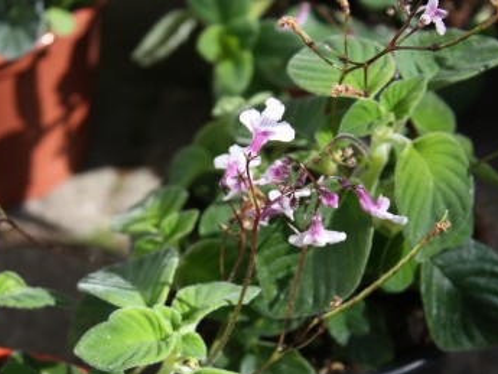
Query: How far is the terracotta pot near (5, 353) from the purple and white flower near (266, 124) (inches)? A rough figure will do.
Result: 8 inches
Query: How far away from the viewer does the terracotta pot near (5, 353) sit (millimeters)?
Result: 877 millimeters
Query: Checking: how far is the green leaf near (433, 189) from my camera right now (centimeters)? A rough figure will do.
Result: 82 centimeters
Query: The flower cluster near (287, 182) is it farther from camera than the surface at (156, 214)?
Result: No
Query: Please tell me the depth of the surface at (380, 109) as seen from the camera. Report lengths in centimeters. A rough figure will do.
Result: 81 centimeters
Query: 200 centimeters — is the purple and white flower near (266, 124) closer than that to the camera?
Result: Yes
